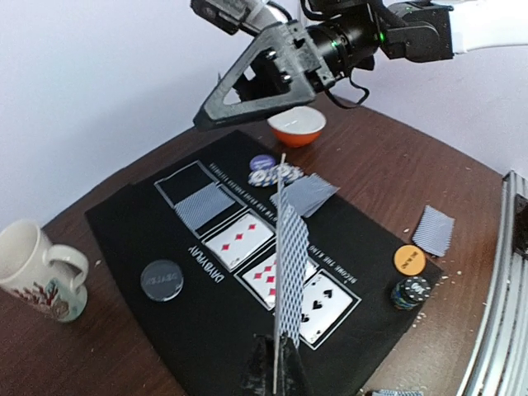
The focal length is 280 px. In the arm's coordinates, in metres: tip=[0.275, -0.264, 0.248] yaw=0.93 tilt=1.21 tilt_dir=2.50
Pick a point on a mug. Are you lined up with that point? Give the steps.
Mug: pixel (37, 274)
Going straight down, the gripper lands: below the picture
Offset right in the picture ≈ -0.265 m
Offset up in the picture ≈ 0.074 m
Picture right, in the arm's axes = (cos(yaw), sin(yaw)) = (cos(0.93), sin(0.93)) = (0.598, 0.802)
Picture up, in the arm's axes = (-sin(yaw), cos(yaw)) = (-0.802, 0.598)
Move = offset right * picture right + offset up * picture up = -0.265 * (0.598, 0.802) + 0.074 * (-0.802, 0.598) = (-0.218, -0.168) m
New position = tip + move = (0.275, -0.264) + (-0.218, -0.168) = (0.057, -0.432) m
Length of the move = sqrt((-0.218)^2 + (-0.168)^2) = 0.275 m
Lined up (within 0.02 m)? 0.275 >= 0.02, so no
